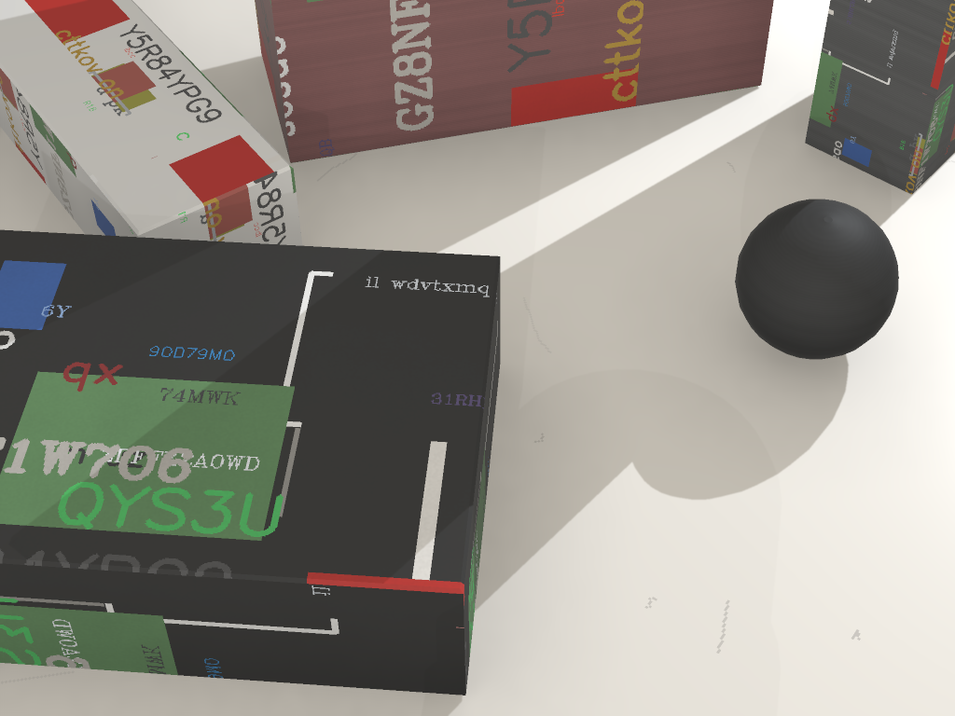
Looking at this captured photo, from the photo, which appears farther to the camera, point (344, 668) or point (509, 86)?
point (509, 86)

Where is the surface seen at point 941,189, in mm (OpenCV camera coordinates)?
(140, -51, 492)

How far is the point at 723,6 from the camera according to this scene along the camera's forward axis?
50.0 centimetres

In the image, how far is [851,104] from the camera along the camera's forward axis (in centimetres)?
48.5

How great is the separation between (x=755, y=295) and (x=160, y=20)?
24.4cm

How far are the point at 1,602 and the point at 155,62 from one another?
185mm

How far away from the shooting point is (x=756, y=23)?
1.665ft

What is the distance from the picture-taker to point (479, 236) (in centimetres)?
47.9

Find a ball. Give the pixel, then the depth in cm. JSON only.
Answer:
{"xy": [817, 279], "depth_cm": 41.4}

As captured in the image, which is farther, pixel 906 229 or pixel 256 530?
pixel 906 229

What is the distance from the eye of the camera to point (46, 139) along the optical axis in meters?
0.47

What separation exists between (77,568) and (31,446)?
0.04 m

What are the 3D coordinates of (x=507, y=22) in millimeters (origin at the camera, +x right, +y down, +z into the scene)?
(9, -100, 484)

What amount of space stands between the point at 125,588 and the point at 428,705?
0.243 feet

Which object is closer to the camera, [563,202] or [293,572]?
[293,572]

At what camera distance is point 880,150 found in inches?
19.20

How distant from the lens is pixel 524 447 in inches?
16.69

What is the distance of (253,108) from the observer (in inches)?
20.53
